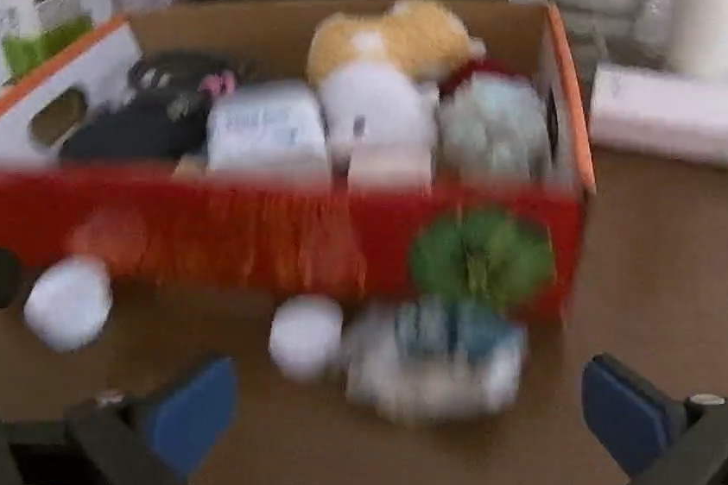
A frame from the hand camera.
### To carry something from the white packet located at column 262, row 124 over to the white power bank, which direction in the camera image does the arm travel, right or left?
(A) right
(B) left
A

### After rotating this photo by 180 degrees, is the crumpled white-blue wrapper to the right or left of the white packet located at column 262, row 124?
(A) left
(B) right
A

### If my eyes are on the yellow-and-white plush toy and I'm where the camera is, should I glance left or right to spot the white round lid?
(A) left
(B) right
A

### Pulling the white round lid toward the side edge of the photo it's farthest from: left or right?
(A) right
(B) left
A

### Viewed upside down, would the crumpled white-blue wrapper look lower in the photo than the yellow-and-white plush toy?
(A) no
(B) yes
A

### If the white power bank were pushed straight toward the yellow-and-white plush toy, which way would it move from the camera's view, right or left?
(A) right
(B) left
B

